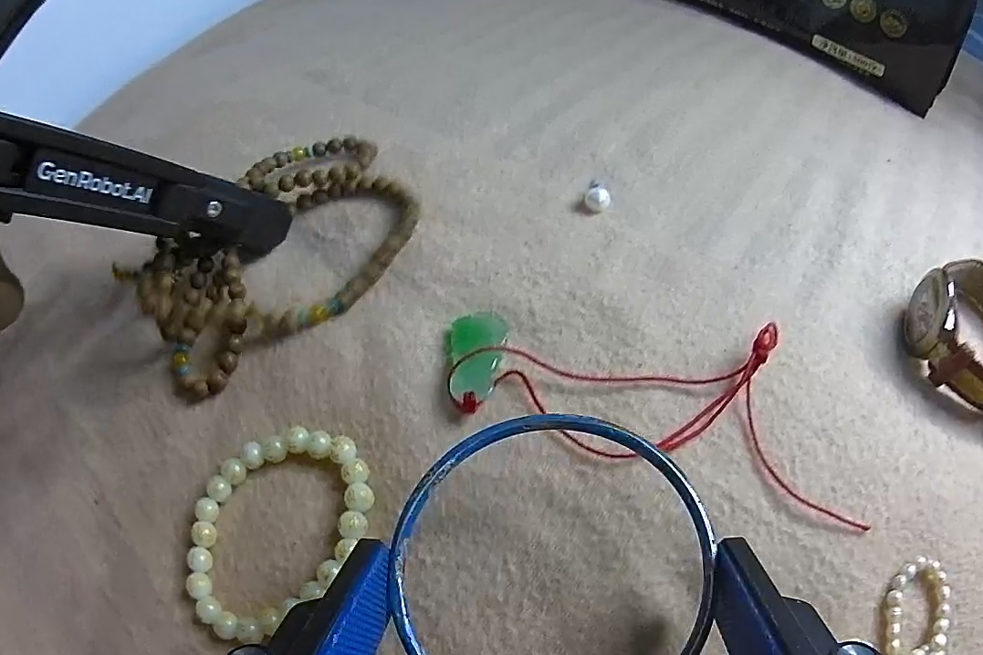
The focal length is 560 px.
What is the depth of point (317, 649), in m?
0.075
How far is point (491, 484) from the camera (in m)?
0.144
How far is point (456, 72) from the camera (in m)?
0.242
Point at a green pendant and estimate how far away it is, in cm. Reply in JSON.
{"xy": [473, 363], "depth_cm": 15.9}
